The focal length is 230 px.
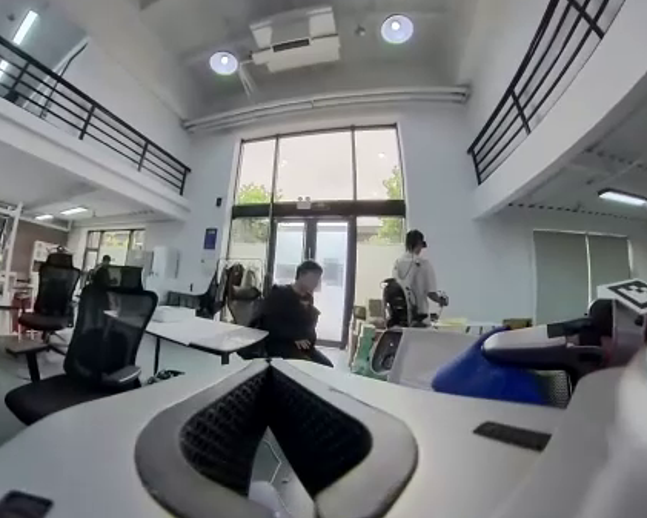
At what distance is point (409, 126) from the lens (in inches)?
174.79

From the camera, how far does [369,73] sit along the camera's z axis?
4.32 m

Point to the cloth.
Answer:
[500,372]

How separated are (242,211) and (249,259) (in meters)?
1.09

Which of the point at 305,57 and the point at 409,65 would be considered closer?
the point at 305,57

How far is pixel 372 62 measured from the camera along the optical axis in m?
4.24

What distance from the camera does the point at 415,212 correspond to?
429.0 centimetres

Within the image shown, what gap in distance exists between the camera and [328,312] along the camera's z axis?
14.985 ft

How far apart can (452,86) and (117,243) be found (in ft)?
29.75

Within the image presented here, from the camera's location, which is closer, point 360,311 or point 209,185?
point 360,311

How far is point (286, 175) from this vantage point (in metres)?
4.85

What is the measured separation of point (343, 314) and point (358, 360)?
56.08 inches

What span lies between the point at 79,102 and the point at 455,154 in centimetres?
686.1

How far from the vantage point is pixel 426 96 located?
13.655 feet

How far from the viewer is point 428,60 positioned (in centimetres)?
409.7

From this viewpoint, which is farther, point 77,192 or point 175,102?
point 175,102

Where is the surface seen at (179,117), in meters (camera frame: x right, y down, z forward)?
(-3.283, -3.420, 4.220)

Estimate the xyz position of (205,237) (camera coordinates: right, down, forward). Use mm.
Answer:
(-2550, -458, 4575)
